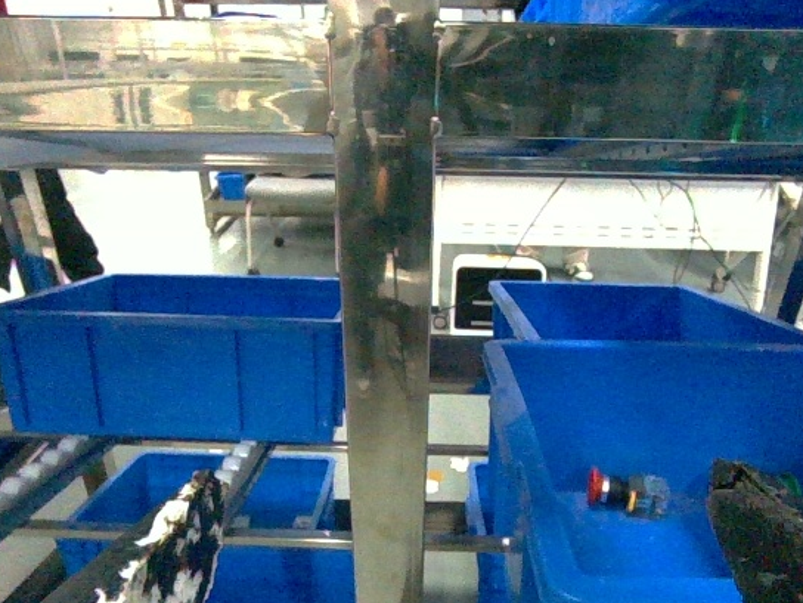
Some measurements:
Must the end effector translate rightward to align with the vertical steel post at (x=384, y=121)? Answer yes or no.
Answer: no
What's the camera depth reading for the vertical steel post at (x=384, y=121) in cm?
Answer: 21.0
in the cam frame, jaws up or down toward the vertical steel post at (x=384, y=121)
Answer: up
